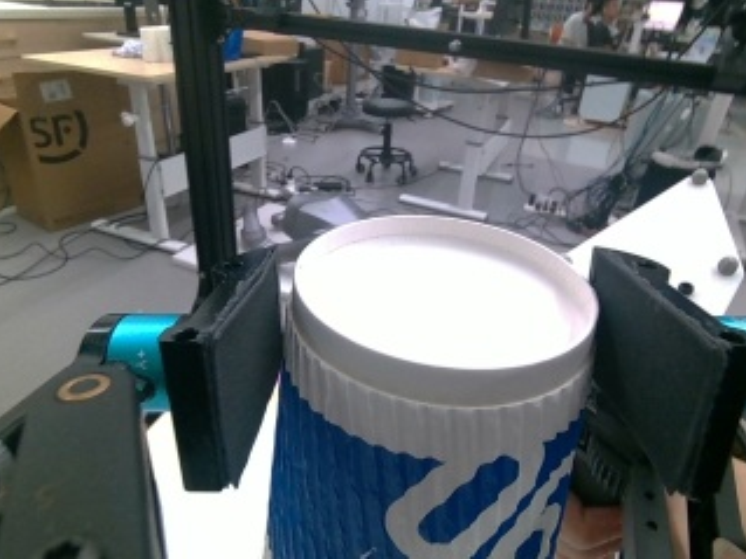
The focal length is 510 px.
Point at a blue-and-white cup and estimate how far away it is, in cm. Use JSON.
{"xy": [436, 384], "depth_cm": 7.7}
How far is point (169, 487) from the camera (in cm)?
48.5
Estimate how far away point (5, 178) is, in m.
2.32
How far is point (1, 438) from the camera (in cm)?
6.6
